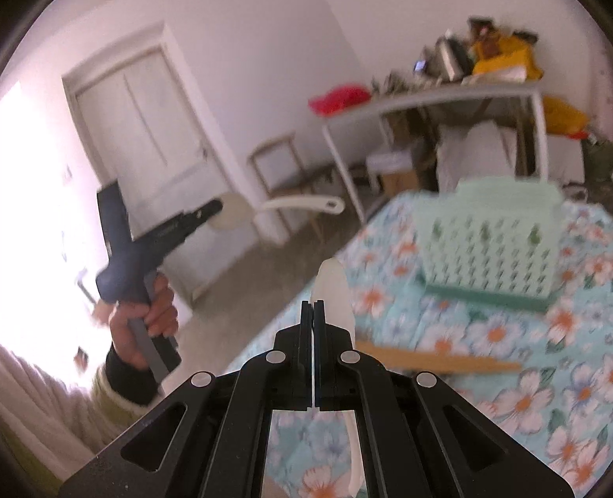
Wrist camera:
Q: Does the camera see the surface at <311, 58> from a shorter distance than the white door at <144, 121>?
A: No
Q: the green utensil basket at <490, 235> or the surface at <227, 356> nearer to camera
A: The closer one is the green utensil basket at <490, 235>.
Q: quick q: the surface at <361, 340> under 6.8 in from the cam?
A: No
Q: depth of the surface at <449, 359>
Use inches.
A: About 8.1 in.
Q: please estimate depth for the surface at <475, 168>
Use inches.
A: I'd say 42.7 in.
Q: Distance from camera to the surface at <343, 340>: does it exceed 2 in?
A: Yes
